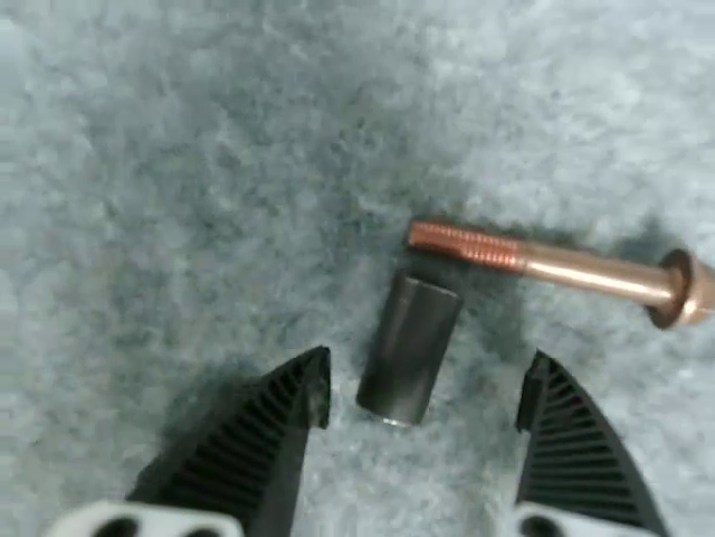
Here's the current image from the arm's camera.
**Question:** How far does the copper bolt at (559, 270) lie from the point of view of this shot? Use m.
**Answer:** 0.124 meters

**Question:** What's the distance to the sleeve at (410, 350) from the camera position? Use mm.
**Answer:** 123 millimeters

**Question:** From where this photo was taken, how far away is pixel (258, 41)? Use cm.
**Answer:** 13.5 centimeters

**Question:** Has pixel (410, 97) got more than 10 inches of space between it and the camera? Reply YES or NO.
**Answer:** NO

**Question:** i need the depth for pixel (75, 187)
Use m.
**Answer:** 0.136 meters

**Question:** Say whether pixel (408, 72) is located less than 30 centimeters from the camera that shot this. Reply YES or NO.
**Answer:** YES

